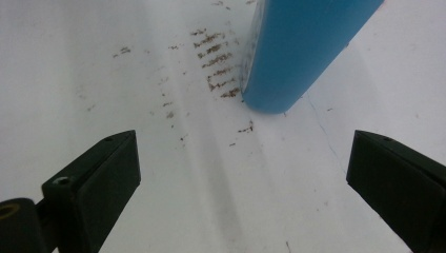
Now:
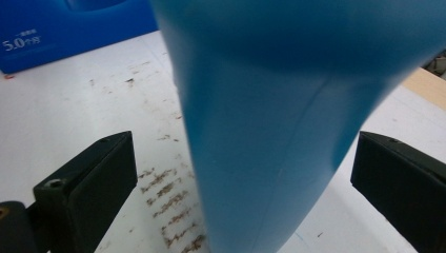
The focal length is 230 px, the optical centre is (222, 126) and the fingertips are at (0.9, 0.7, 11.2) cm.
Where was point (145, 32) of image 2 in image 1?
out of view
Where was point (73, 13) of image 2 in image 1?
out of view
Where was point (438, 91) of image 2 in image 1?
out of view
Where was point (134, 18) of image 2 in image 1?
out of view
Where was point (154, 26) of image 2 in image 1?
out of view
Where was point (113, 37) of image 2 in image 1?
out of view
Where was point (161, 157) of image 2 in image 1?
[213, 21]
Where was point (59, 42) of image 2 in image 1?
out of view
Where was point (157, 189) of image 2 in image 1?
[207, 46]
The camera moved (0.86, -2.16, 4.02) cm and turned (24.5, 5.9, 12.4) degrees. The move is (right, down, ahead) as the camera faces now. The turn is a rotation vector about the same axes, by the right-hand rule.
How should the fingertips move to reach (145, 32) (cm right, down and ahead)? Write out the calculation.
Match in image 1: out of view, so can't triangulate
Estimated depth ≈ 30.5 cm
Right of the camera ≈ -10.3 cm
Down from the camera ≈ -12.6 cm
Offset = (right, down, depth) - fingertips = (-10.3, -12.6, 30.5) - (0.9, 0.7, 11.2) = (-11.2, -13.3, 19.3) cm
Between the fingers? no
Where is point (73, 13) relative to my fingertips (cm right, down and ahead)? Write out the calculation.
Match in image 1: out of view, so can't triangulate
Estimated depth ≈ 24.5 cm
Right of the camera ≈ -16.2 cm
Down from the camera ≈ -12.2 cm
Offset = (right, down, depth) - fingertips = (-16.2, -12.2, 24.5) - (0.9, 0.7, 11.2) = (-17.1, -12.9, 13.3) cm
Between the fingers? no
